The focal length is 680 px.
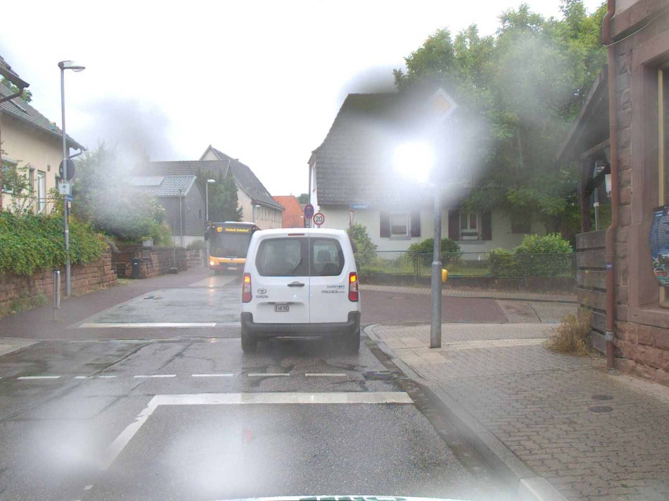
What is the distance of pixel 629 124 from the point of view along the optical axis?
7.41 meters

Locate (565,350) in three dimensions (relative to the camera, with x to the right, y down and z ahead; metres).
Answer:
(3.12, 1.29, 9.22)

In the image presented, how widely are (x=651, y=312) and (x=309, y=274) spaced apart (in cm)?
451

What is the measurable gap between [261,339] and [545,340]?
4.30m

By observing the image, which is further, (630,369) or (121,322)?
(121,322)

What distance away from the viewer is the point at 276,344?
958cm

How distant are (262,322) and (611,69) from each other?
5.43m

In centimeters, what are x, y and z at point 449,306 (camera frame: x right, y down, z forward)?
(310, 143, 1826)

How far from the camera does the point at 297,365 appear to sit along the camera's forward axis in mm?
9128

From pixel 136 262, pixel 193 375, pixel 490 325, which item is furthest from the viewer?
pixel 136 262

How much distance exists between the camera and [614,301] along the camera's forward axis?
738 centimetres

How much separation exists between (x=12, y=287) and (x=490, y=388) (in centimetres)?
1227

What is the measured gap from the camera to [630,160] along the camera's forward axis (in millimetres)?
7393

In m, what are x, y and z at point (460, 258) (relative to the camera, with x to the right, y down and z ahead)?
(5.44, 0.32, 29.18)

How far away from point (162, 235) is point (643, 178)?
108ft

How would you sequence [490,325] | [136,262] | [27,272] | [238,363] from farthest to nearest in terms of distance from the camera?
[136,262] → [27,272] → [490,325] → [238,363]

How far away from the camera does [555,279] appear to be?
76.1 feet

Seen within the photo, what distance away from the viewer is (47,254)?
1718 cm

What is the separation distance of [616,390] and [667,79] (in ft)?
10.1

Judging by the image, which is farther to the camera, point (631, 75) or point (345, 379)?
point (345, 379)

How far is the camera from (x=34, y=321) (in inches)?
542

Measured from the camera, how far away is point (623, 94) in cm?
751

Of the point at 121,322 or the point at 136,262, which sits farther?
the point at 136,262
